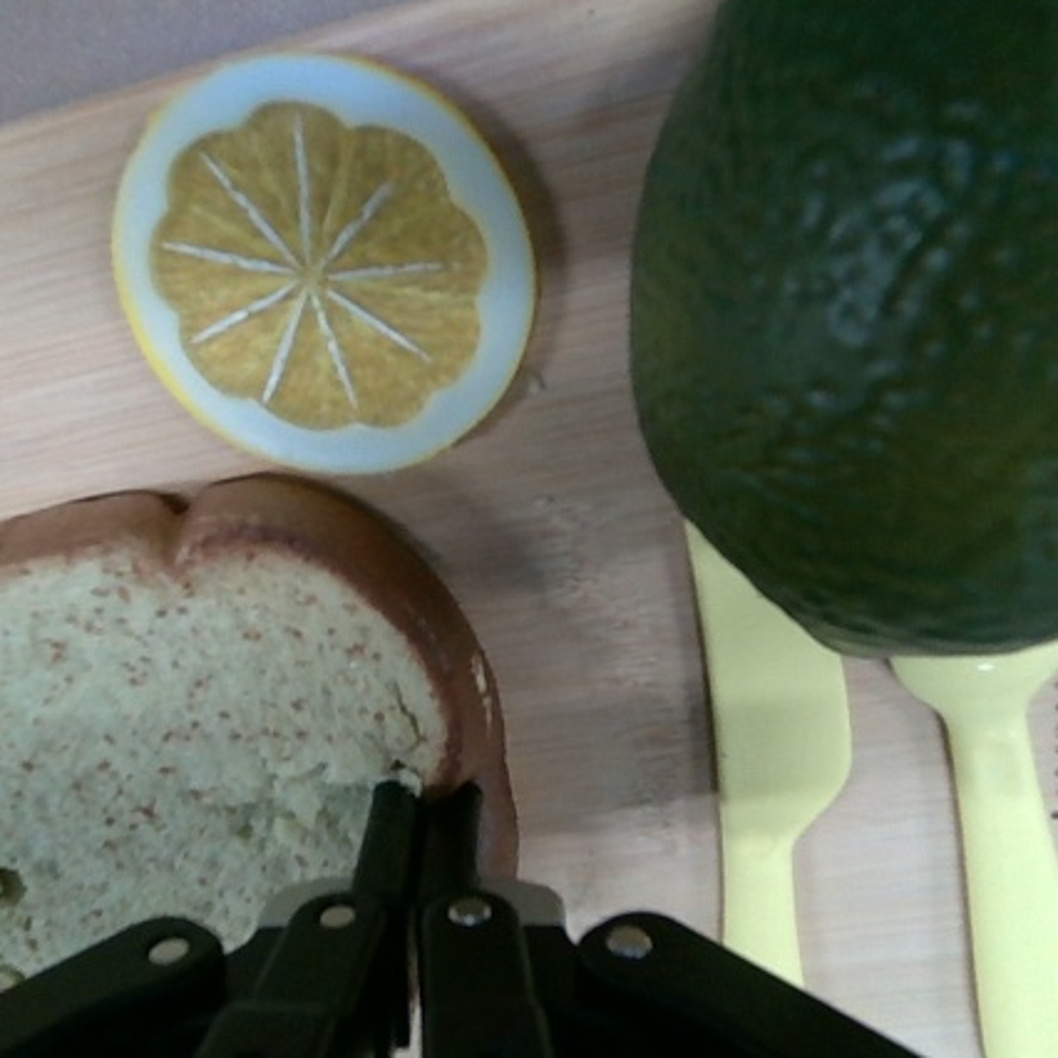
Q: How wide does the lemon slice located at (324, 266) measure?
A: 0.058 metres
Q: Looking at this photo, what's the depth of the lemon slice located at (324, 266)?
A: 0.132 metres
